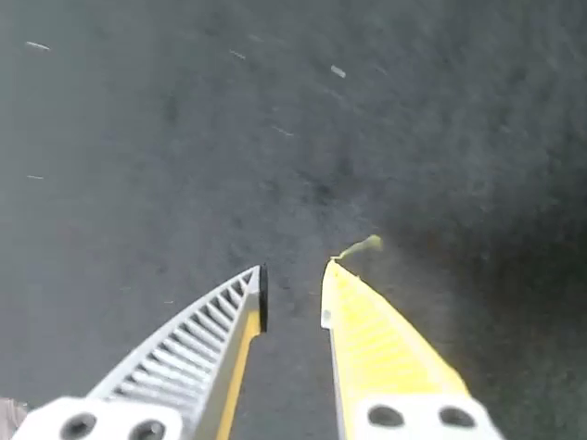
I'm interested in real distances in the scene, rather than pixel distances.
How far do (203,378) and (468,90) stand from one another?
0.351 feet

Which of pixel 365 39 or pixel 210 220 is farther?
pixel 210 220

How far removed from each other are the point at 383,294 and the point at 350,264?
0.051 ft

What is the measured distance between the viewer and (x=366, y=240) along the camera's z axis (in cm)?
14.9

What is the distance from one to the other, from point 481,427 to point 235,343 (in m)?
0.054

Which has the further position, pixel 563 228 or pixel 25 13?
pixel 25 13

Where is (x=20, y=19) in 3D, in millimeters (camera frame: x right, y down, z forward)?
(-142, -105, 215)

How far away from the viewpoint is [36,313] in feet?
0.826

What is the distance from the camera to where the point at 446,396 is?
3.08 inches

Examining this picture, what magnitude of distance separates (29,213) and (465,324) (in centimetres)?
23.3

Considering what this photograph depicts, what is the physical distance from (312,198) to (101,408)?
10.1 cm

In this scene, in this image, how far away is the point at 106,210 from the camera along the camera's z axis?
21.0 cm

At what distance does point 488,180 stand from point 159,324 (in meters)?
0.160

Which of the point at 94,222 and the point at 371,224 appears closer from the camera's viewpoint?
the point at 371,224

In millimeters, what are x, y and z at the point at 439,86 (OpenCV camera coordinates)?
(44, -41, 129)

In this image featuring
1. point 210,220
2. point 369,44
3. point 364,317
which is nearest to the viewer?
point 364,317

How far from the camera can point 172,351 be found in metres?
0.092

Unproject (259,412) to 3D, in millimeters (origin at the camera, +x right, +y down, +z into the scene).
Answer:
(-15, 84, 186)

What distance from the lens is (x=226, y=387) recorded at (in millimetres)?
93

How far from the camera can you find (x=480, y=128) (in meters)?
0.126

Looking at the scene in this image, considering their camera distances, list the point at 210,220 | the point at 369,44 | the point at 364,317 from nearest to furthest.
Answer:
the point at 364,317 → the point at 369,44 → the point at 210,220

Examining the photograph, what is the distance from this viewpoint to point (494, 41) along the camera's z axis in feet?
0.395

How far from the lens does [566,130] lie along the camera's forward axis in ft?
0.383
